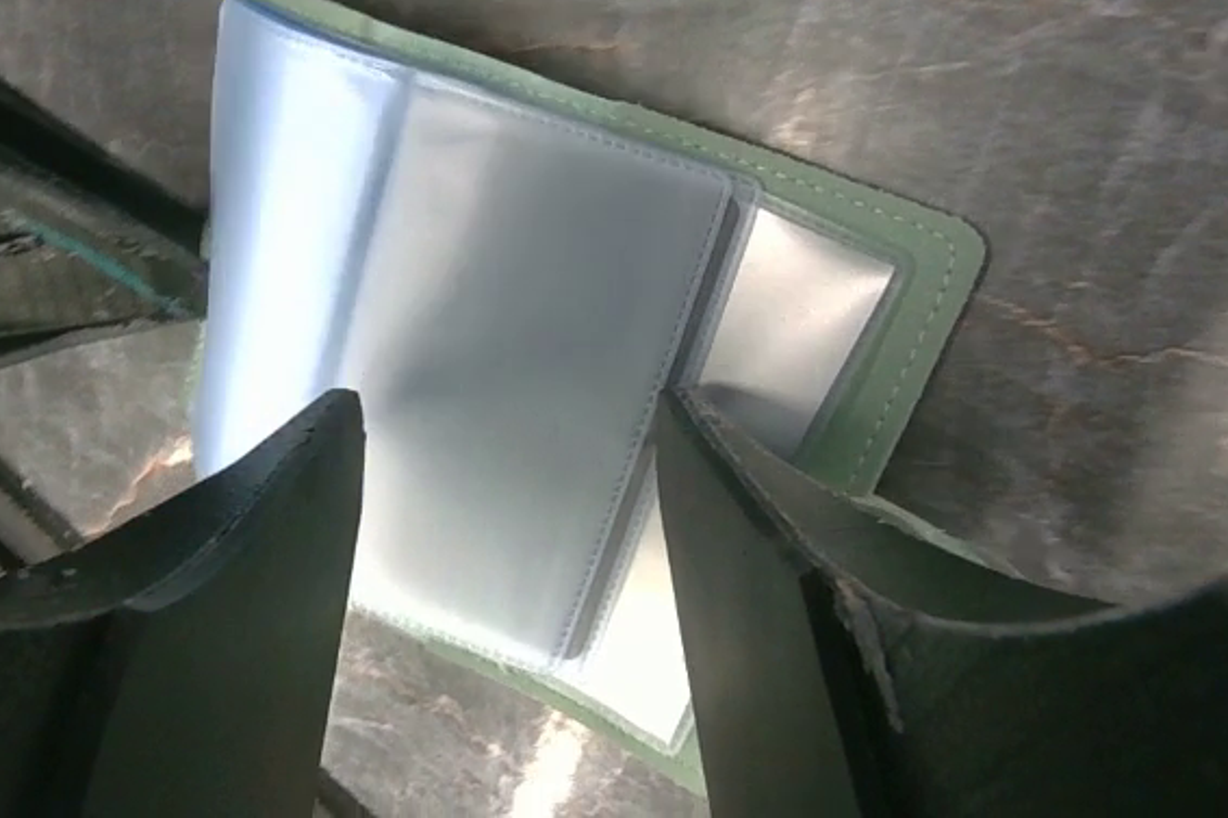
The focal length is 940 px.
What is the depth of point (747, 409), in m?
0.148
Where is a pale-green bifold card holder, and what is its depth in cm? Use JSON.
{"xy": [510, 252], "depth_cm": 16.1}
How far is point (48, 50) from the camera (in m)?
0.250
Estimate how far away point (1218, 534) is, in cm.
11.8
